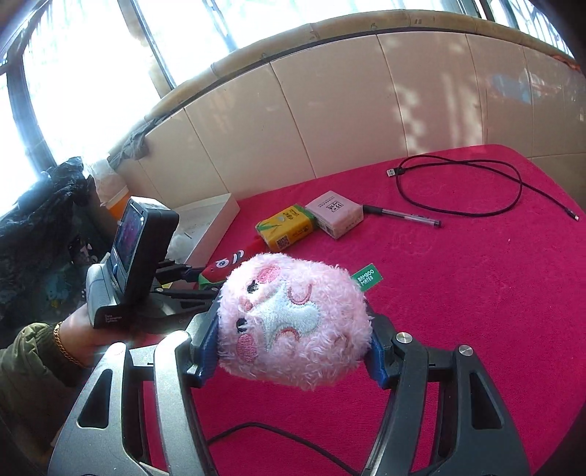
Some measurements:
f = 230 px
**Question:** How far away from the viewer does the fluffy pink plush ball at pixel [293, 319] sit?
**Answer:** 3.1 inches

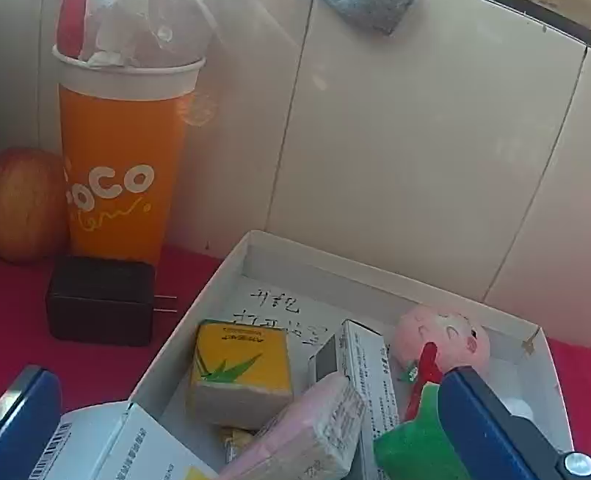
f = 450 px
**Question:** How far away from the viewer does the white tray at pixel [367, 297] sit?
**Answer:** 13.4 inches

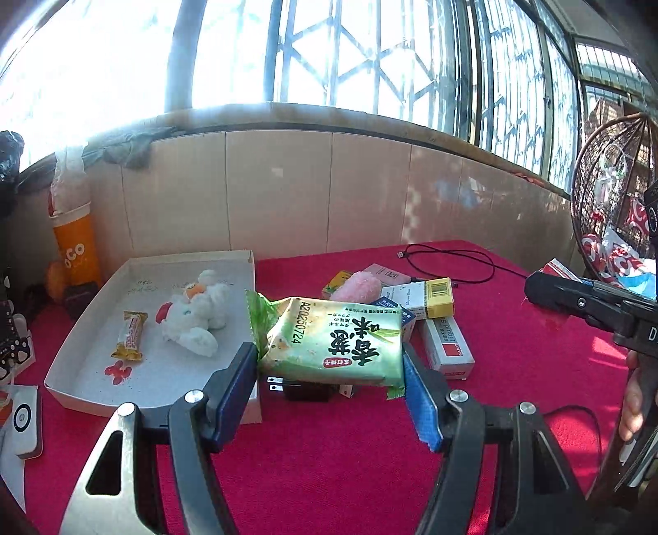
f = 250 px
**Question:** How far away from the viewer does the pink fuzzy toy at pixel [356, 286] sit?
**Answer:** 11.2 inches

